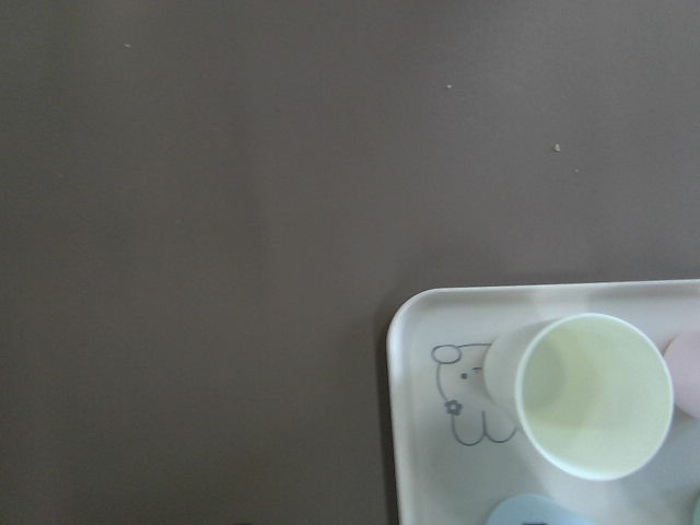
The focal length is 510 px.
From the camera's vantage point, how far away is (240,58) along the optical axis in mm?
324

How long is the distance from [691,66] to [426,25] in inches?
7.23

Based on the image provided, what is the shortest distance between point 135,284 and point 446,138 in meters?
0.217

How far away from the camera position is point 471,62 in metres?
0.334

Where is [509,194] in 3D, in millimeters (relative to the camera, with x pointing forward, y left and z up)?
(331, -103, 46)

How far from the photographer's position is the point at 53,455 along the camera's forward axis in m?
0.305

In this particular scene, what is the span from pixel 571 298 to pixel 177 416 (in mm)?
258

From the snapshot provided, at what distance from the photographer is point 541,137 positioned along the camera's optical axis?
0.334m

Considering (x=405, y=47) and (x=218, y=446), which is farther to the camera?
(x=405, y=47)

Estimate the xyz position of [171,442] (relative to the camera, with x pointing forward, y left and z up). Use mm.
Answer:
(309, 109, -108)

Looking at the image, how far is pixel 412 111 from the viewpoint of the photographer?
1.083 feet

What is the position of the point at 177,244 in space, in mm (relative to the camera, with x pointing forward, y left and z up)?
(315, 107, 13)

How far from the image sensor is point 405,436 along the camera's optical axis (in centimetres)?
31.5

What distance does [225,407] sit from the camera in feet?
1.024

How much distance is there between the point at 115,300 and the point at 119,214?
53mm

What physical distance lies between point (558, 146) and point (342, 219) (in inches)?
5.90

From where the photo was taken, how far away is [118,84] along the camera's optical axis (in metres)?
0.318

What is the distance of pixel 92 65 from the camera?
1.043ft

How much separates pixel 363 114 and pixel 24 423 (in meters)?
0.282

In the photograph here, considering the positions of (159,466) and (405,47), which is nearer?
(159,466)
